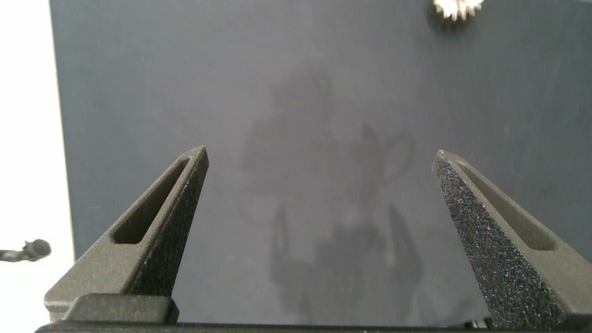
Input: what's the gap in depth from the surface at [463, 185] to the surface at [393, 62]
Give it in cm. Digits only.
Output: 18.7
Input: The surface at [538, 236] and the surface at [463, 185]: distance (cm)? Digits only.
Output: 2.5
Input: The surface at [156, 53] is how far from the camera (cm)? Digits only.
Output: 33.3
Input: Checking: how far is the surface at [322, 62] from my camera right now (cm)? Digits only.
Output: 30.1
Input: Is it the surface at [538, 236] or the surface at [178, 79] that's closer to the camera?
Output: surface at [538, 236]
